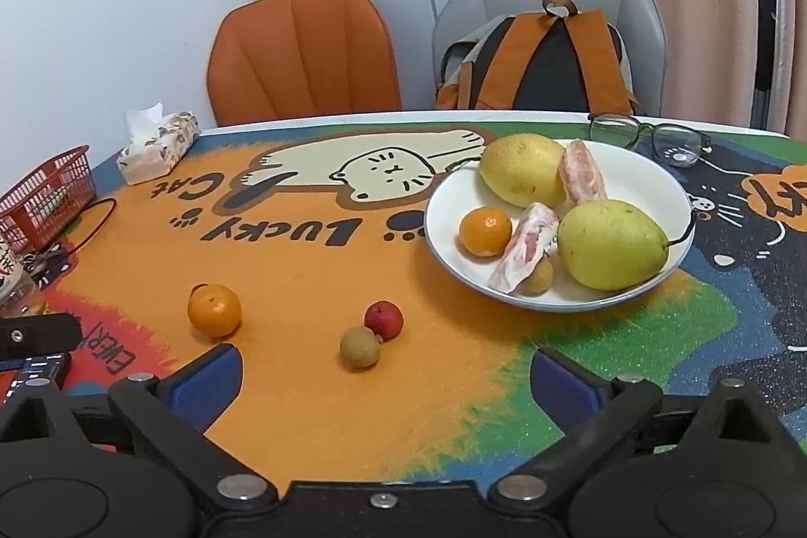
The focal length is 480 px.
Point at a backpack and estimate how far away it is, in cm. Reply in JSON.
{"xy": [545, 59], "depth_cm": 73.6}
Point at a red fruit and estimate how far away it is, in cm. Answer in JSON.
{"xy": [385, 319], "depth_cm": 31.7}
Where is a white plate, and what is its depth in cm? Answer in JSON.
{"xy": [633, 178], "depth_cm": 35.6}
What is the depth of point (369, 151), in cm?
56.6
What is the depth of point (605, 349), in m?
0.273
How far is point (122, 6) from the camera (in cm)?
84.9
